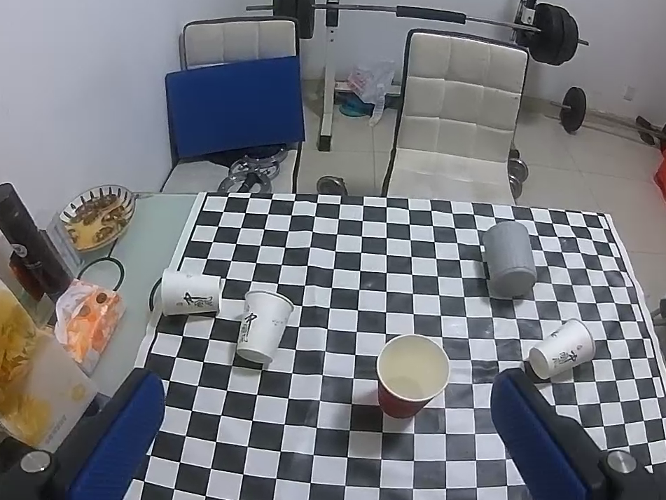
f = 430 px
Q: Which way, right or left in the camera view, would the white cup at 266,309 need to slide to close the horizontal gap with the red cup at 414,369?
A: Right
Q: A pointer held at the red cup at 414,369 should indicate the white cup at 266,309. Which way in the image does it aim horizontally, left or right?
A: Left
